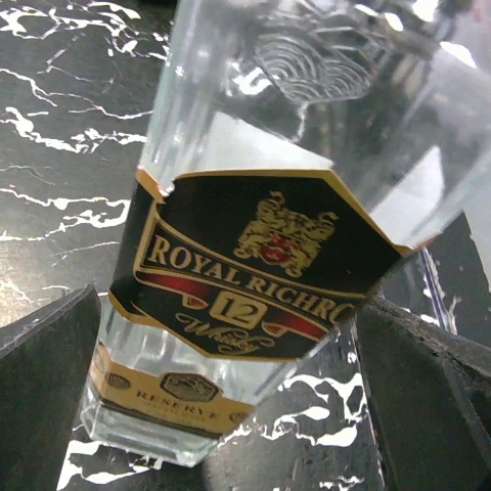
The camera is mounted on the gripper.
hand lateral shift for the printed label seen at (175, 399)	17 millimeters to the left
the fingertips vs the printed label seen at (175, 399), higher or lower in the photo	higher
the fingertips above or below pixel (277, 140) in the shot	below
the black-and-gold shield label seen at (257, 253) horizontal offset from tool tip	8 millimeters to the right
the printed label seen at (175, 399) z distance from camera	153 millimeters
